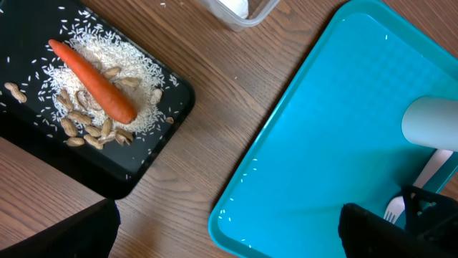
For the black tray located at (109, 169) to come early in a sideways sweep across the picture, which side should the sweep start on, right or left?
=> left
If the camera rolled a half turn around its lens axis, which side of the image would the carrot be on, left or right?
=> right
